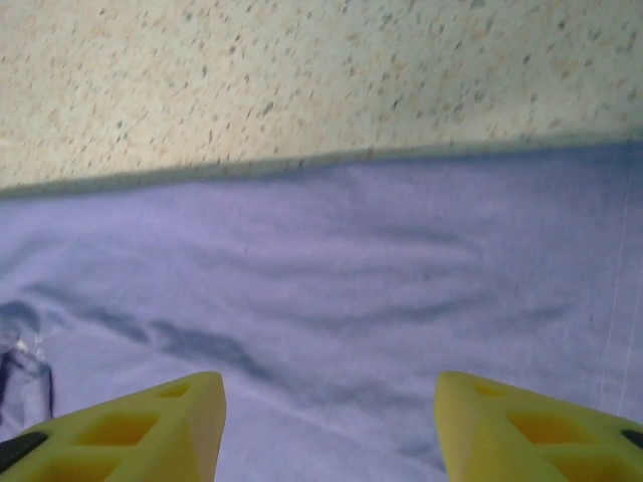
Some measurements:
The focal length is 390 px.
range offset point (9, 254) behind point (387, 173): 5 inches
point (96, 234) depth (from camera): 10 inches
camera range to point (218, 216): 8 inches
